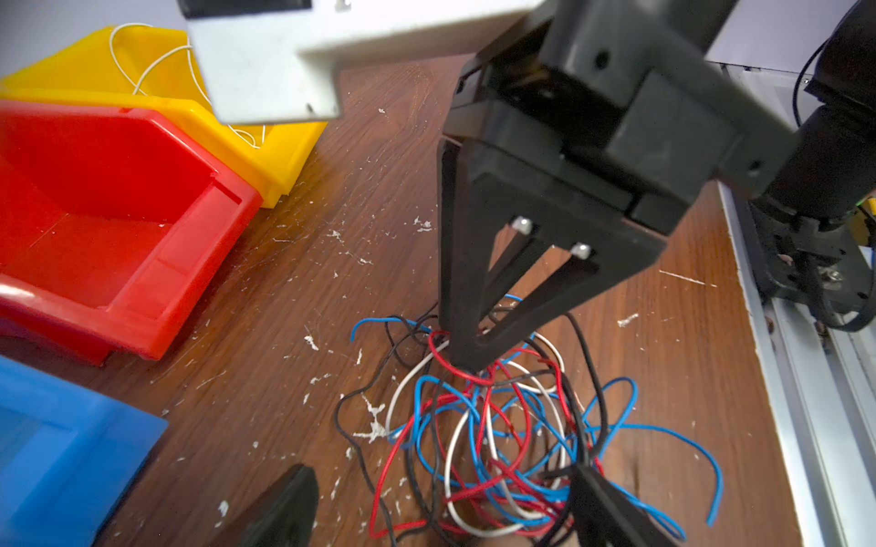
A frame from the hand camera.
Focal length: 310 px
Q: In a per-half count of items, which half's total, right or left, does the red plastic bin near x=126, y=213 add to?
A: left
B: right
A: A
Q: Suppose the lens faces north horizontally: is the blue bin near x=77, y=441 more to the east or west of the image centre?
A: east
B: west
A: B
